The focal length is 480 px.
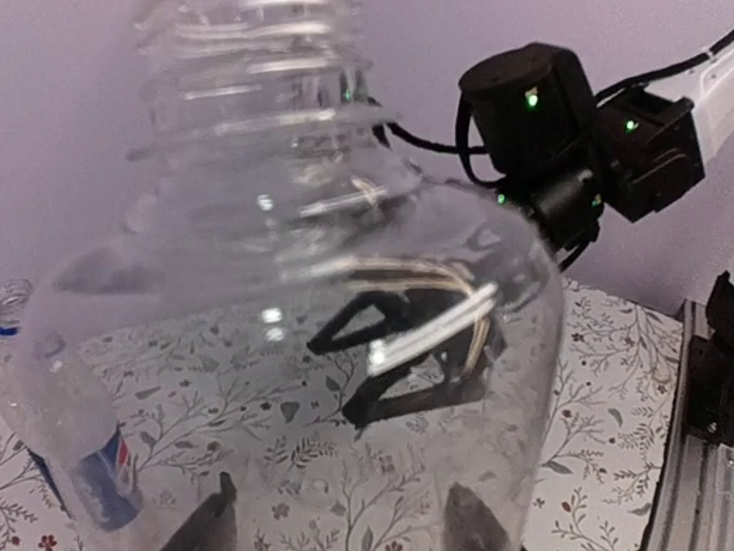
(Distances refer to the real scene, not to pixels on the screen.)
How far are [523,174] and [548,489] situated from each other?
281 millimetres

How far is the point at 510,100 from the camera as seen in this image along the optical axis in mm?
234

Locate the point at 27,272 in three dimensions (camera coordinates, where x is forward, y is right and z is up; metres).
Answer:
(0.526, -0.448, 0.001)

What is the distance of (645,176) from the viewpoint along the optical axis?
25.1 cm

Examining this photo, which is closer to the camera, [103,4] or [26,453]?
[26,453]

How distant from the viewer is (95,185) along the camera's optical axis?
578mm

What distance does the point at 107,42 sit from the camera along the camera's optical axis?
20.30 inches

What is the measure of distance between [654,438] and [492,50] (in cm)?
59.4

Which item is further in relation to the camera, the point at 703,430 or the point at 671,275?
the point at 671,275

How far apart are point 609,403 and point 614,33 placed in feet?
1.636

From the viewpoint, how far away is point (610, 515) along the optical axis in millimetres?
348

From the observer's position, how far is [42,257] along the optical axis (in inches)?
21.30

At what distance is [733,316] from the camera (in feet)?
1.347

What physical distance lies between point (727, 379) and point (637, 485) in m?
0.186

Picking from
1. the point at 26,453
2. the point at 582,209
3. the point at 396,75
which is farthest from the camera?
the point at 396,75

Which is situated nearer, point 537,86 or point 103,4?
point 537,86

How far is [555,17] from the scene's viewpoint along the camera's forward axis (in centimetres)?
60.5

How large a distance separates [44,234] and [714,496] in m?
0.831

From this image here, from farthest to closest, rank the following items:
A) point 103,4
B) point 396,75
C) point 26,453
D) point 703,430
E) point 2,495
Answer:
point 396,75
point 103,4
point 703,430
point 26,453
point 2,495

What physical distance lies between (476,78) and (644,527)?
1.265 ft

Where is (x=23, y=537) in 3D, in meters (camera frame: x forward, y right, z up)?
(0.281, -0.275, -0.218)

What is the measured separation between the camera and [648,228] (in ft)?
2.178

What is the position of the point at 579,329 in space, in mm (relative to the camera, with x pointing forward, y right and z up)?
(588, 279, -71)
